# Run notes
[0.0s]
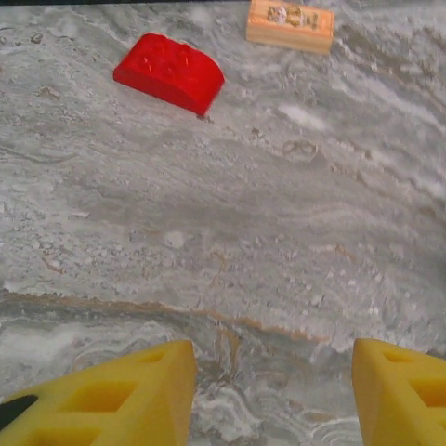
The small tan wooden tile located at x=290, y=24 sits 9.2 inches from the gripper's fingertips.
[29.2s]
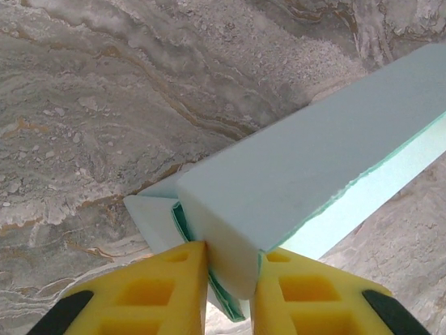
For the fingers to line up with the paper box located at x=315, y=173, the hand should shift 1.0 inches right.
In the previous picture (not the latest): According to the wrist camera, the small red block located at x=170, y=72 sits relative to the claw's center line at 2.3 inches up.
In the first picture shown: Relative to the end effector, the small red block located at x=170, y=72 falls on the left.
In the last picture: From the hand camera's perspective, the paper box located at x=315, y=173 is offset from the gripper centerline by 1.0 inches up.
